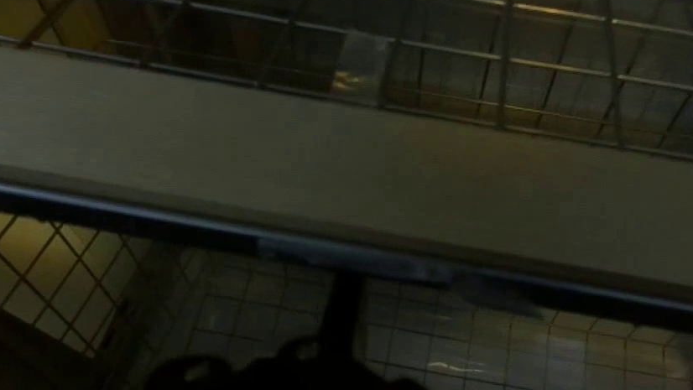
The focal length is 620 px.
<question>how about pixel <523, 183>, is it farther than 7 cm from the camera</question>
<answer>Yep</answer>
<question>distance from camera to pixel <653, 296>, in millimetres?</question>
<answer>~113 mm</answer>
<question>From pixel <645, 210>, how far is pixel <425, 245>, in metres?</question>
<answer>~0.046 m</answer>
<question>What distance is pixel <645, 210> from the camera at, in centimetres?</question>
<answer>~12.0 cm</answer>
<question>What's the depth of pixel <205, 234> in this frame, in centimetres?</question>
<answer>~13.0 cm</answer>
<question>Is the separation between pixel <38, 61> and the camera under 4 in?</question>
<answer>Nope</answer>
